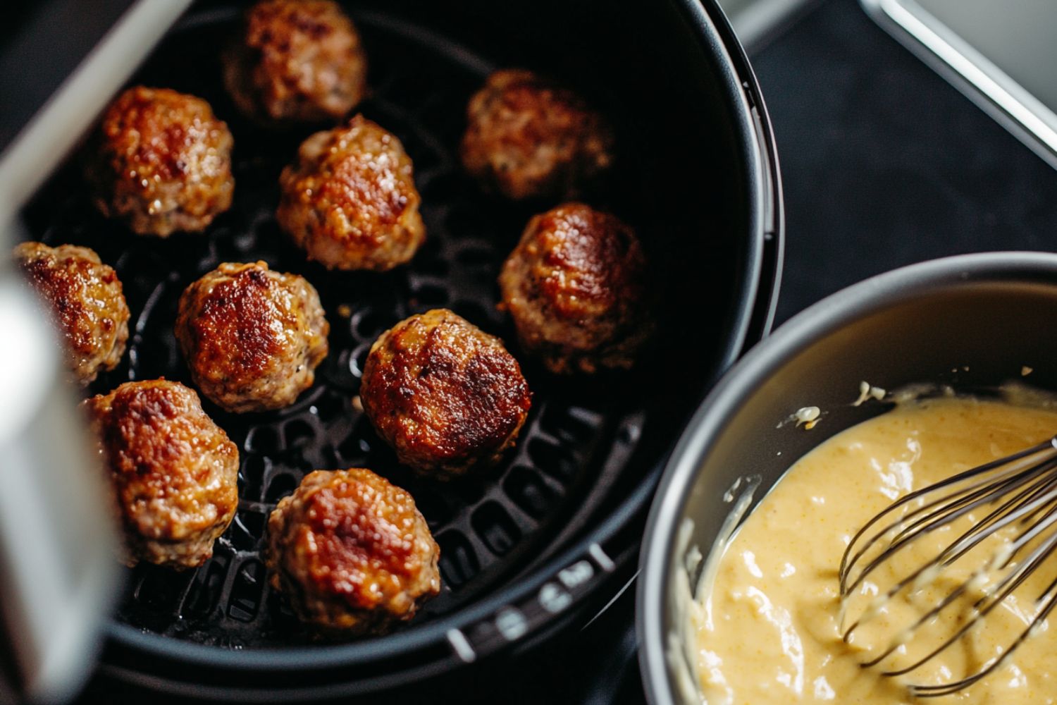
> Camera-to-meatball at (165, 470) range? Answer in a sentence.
From the lens, the meatball at (165, 470) is about 13.5 in away.
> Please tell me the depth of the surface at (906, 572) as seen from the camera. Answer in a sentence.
The camera's distance to the surface at (906, 572) comes out to 13.7 in.
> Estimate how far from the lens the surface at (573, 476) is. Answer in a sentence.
The photo places the surface at (573, 476) at a depth of 15.0 in.
